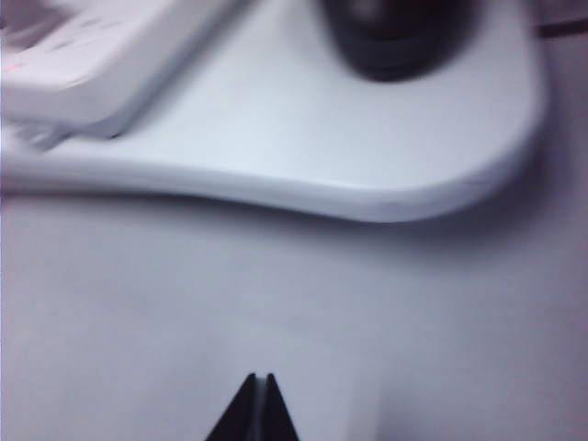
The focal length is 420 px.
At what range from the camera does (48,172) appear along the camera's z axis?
191 millimetres

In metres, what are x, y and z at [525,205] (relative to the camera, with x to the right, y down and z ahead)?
(0.099, -0.006, 0.184)

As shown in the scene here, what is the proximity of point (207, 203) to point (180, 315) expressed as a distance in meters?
0.063

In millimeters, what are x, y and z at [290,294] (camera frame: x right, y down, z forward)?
(-4, 32, 179)

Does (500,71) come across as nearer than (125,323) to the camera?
Yes

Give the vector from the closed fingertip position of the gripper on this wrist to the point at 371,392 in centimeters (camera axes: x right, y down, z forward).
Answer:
(3.5, 2.4, 5.3)

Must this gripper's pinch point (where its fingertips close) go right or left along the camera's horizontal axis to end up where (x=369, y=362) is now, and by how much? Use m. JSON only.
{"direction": "right", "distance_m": 0.035}

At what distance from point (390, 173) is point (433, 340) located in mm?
66

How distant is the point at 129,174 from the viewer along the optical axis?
0.173m

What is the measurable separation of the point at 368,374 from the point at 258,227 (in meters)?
0.087

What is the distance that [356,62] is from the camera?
15.9 centimetres

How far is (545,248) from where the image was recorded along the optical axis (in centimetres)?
17.0

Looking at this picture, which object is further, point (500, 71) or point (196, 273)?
point (196, 273)

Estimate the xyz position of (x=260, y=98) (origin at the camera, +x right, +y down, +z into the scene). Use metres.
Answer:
(-0.016, -0.049, 0.172)

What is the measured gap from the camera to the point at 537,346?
148mm

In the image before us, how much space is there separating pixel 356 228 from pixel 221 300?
6.9 centimetres

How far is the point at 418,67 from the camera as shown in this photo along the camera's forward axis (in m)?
0.160

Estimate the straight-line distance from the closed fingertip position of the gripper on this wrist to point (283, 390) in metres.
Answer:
0.065

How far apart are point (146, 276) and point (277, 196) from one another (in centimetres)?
8.9

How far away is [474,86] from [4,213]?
259 mm

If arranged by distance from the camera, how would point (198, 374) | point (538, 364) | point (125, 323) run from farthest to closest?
point (125, 323) → point (198, 374) → point (538, 364)

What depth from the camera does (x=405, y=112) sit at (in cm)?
15.0

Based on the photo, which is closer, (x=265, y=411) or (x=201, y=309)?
(x=265, y=411)

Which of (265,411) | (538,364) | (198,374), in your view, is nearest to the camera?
(265,411)

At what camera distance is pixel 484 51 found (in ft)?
0.526

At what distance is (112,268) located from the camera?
206mm

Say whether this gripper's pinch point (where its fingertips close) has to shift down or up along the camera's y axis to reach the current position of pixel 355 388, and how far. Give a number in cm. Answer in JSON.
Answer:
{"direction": "down", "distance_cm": 2.4}
